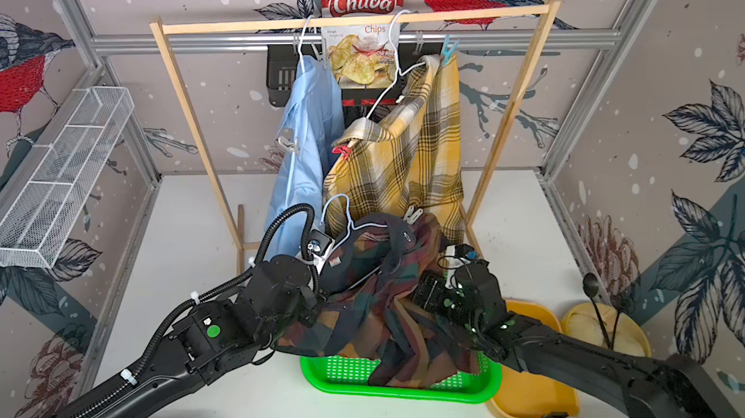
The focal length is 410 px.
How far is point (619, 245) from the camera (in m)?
0.989
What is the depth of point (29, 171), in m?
0.735
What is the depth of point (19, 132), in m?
0.764
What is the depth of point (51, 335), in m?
0.837
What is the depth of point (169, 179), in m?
1.254
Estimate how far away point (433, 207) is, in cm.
105.1
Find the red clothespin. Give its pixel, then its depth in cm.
(346, 151), 69.5 cm
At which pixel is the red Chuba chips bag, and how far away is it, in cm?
(360, 57), 87.6 cm
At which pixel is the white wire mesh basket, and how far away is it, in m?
(39, 224), 0.721 m
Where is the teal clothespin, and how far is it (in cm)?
(448, 52), 79.0 cm
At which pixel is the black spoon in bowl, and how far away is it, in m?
(591, 281), 0.903 m
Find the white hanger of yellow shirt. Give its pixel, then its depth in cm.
(417, 65), 73.1 cm
